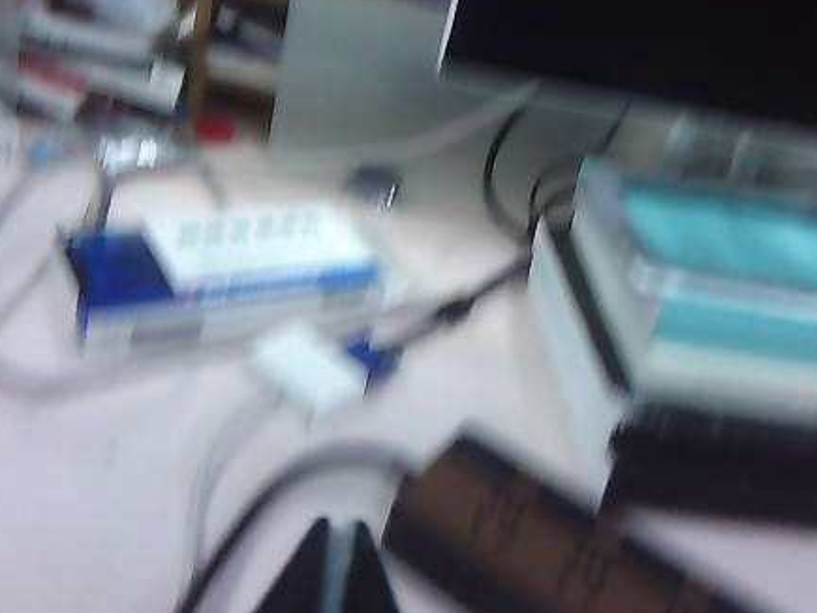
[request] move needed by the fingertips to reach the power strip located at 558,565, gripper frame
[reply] Go 2.6 inches to the right, 9.3 inches down and 7.0 inches forward.
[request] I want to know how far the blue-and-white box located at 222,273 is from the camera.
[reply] 20.7 inches.
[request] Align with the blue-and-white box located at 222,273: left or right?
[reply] My answer: left.
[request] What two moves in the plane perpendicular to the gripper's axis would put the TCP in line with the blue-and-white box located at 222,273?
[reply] The in-plane displacement from the gripper axis to the blue-and-white box located at 222,273 amounts to 4.7 inches to the left and 8.7 inches down.
